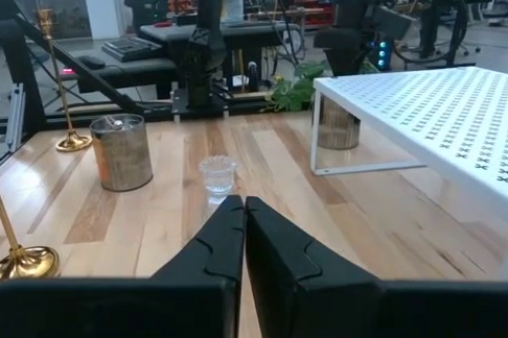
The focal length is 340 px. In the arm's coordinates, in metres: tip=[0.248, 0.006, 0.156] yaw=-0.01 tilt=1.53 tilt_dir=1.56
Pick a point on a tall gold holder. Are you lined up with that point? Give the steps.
Tall gold holder: pixel (30, 263)
Where the gripper would land if it went straight down: below the picture
Gap right in the picture ≈ -0.202 m
Gap up in the picture ≈ 0.173 m
Picture right, in the arm's axes = (cos(yaw), sin(yaw)) = (cos(-0.01), sin(-0.01)) = (1.000, -0.010)
Picture up, in the arm's axes = (-sin(yaw), cos(yaw)) = (0.010, 1.000)
Move = gap right × picture right + gap up × picture up = -0.202 × (1.000, -0.010) + 0.173 × (0.010, 1.000) = (-0.200, 0.175) m
New position = tip + move = (0.248, 0.006) + (-0.200, 0.175) = (0.048, 0.181) m
Distance to move = √((-0.200)² + 0.175²) = 0.266 m
Lined up (within 0.02 m)? 0.266 ≥ 0.02, so no
